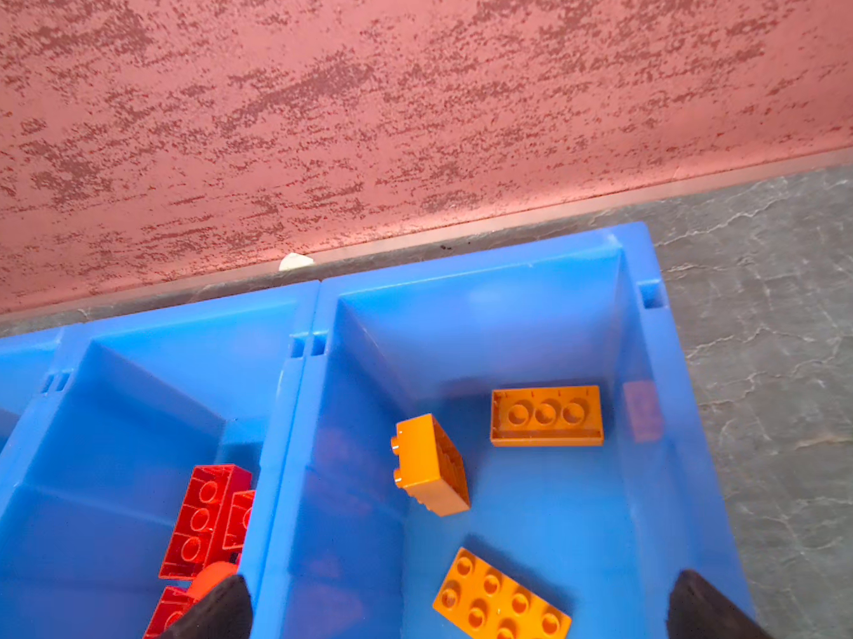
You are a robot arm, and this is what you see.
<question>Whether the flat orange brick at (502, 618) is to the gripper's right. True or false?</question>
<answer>true</answer>
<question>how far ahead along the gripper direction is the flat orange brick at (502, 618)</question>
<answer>7.1 cm</answer>
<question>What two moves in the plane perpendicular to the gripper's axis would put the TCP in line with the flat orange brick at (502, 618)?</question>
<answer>right 2.6 cm; down 11.4 cm</answer>
